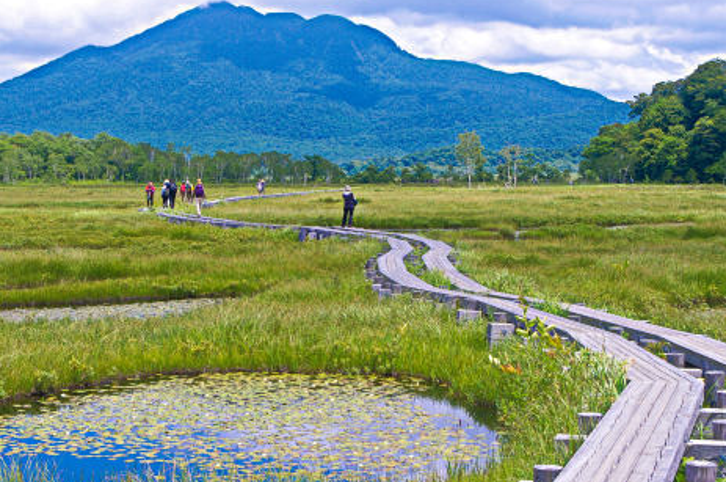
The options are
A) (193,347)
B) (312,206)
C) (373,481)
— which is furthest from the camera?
(312,206)

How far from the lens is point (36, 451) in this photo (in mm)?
8735

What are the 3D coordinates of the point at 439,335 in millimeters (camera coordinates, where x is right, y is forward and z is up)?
(1143, 13419, -1405)

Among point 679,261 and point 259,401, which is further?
point 679,261

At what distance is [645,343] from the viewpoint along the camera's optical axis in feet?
37.8

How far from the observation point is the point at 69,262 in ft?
82.0

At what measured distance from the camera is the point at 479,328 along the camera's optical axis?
1369 cm

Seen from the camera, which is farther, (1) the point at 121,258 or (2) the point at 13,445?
(1) the point at 121,258

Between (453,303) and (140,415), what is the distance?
6927 millimetres

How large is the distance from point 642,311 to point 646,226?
24094mm

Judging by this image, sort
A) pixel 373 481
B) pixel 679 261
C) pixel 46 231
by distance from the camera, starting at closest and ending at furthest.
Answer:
1. pixel 373 481
2. pixel 679 261
3. pixel 46 231

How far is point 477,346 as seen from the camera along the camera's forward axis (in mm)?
12932

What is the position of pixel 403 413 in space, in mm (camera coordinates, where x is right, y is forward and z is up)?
(463, 10277, -1975)

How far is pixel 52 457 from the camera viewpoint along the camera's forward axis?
8.59 meters

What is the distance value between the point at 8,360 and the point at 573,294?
38.9 feet

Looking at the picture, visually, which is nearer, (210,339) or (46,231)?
(210,339)

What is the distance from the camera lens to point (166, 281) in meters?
22.3

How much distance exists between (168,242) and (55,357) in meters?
20.9

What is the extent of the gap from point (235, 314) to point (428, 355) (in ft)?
13.8

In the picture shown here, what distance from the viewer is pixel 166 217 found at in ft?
157

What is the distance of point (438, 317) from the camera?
1476cm

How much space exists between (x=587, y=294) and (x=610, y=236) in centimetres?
1641

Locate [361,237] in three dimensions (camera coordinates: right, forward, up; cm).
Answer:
(-6, 3255, 11)
